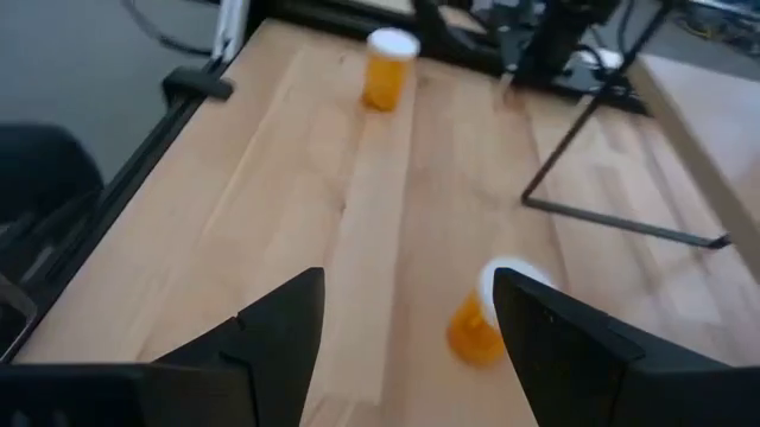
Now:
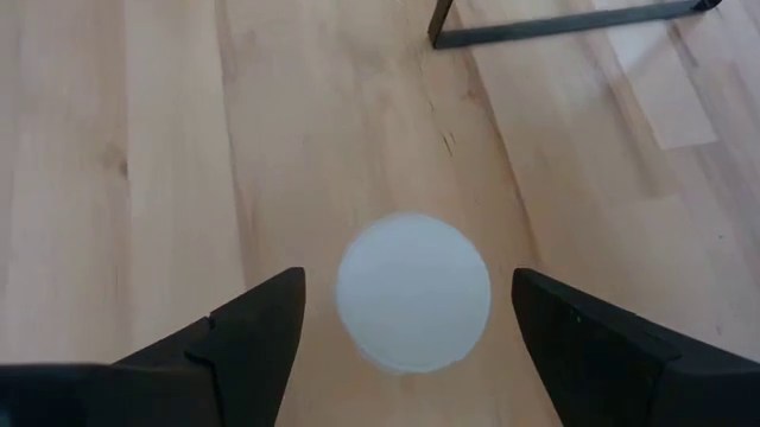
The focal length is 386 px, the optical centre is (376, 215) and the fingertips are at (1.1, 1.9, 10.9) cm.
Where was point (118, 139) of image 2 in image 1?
[342, 194]
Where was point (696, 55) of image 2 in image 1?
[711, 269]
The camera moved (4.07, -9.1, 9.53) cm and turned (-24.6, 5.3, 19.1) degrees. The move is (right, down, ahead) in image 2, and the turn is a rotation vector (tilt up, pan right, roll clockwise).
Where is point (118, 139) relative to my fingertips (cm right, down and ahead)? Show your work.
Same point in image 1: (342, 194)
Lens distortion: small
With the camera's turn undone = (342, 194) rotated by (24.6, -5.3, -19.1) degrees = (264, 35)
Disparity in x = 264 - 118 = 146 px
Pixels from centre = 264 - 376 = -112 px
Depth = (focal length · move right - pixels from centre · move ahead) / disparity = (386 · 4.07 - (-112) · 9.53) / 146 = (1571.02 - (-1067.36)) / 146 = 2638.38 / 146 = 18.1 cm
Right of the camera = (x - centre x) · depth / focal length = (118 - 376) · 18.1 / 386 = -12.1 cm
Down from the camera = (y - centre y) · depth / focal length = (139 - 215) · 18.1 / 386 = -3.6 cm
From the fingertips = (right, down, depth) - fingertips = (-12.1, -3.6, 18.1) - (1.1, 1.9, 10.9) = (-13.2, -5.5, 7.2) cm
If I closed now, would that point be between the fingertips? no
